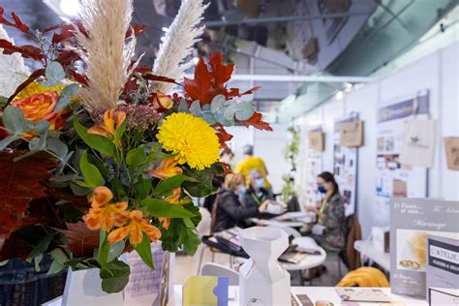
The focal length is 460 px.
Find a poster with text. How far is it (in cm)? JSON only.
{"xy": [390, 155], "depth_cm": 493.4}
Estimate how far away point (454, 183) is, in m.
3.82
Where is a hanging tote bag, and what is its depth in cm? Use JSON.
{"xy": [418, 140], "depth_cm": 423.1}
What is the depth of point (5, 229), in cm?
166.3
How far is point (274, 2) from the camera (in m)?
4.30
